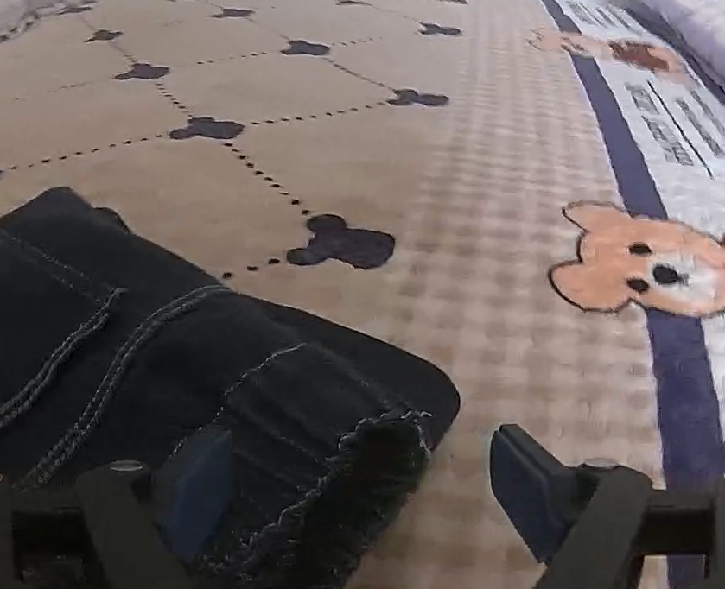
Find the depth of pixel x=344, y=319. 31.8 cm
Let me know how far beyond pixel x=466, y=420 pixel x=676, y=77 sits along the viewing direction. 47.0 cm
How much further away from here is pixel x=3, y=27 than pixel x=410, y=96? 22.6 cm
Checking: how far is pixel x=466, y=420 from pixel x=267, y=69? 51.7 cm
